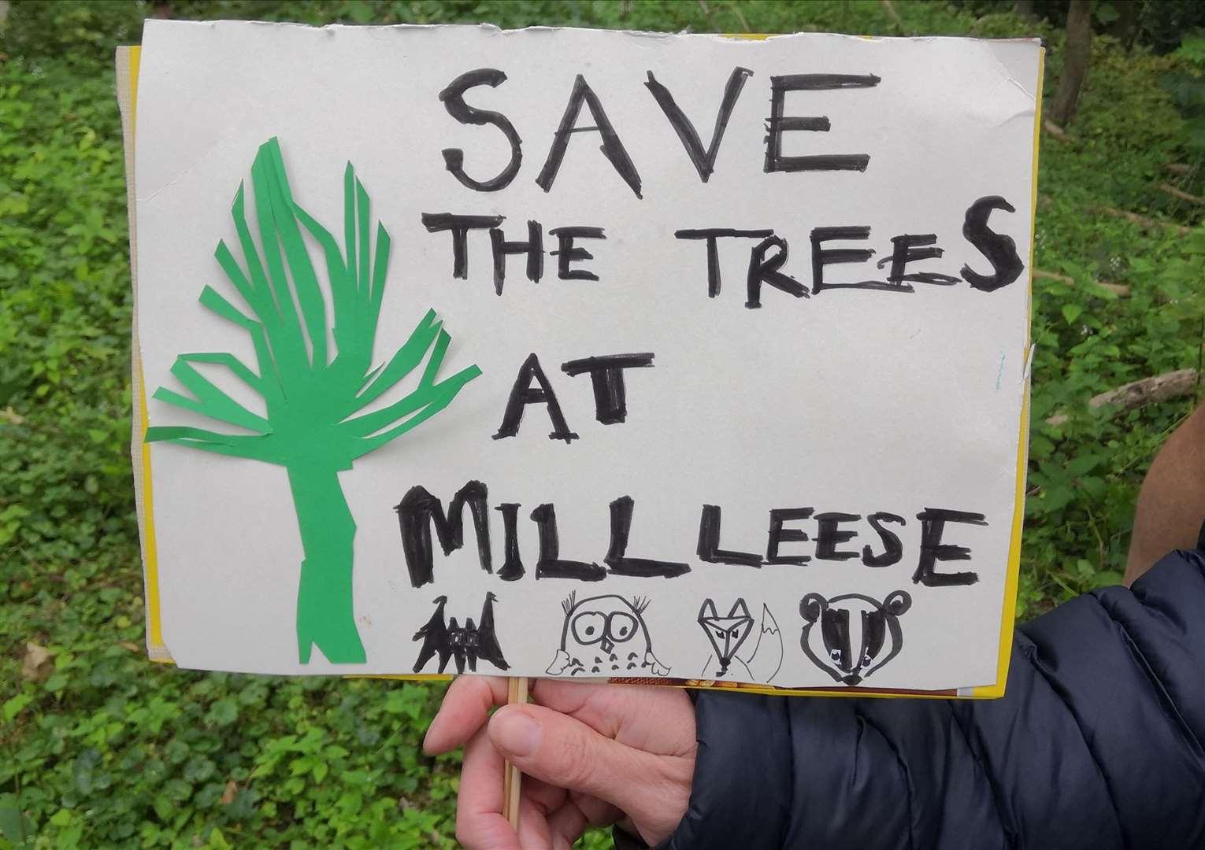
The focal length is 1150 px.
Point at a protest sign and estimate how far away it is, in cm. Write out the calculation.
Position in the image: (581, 352)
Edges: (140, 331), (1022, 375)
Span in the image = sqrt((1022 - 140)^2 + (375 - 331)^2) = 883 px
Real span ≈ 31.1 cm
Distance = focal length * real span / span in the image = 1150 * 31.1 / 883 = 40.5 cm
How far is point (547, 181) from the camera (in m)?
0.401
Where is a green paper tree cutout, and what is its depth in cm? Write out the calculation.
Position in the image: (313, 381)
Edges: (272, 138), (334, 663)
Span in the image = sqrt((334 - 272)^2 + (663 - 138)^2) = 529 px
Real span ≈ 18.5 cm
Distance = focal length * real span / span in the image = 1150 * 18.5 / 529 = 40.2 cm
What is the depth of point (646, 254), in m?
0.403
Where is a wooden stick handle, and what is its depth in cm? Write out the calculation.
Position in the image: (509, 768)
Edges: (511, 827), (517, 677)
Span in the image = sqrt((517 - 511)^2 + (827 - 677)^2) = 150 px
Real span ≈ 5.5 cm
Distance = focal length * real span / span in the image = 1150 * 5.5 / 150 = 42.2 cm
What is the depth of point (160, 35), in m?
0.395
